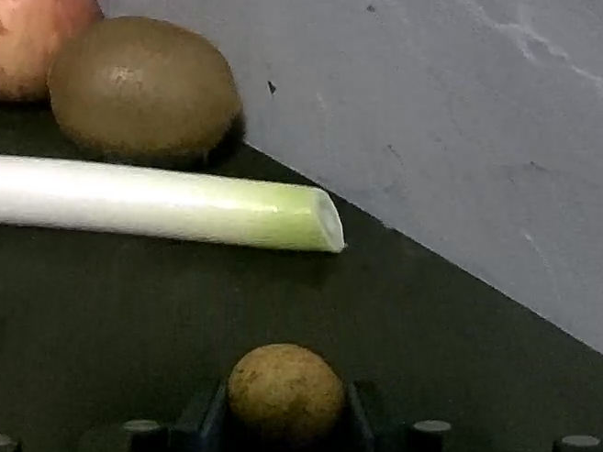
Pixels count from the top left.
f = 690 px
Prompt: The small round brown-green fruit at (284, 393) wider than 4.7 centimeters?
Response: no

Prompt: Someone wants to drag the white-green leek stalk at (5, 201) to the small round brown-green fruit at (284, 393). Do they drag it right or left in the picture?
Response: right

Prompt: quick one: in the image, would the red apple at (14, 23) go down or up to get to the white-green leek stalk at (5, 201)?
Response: down

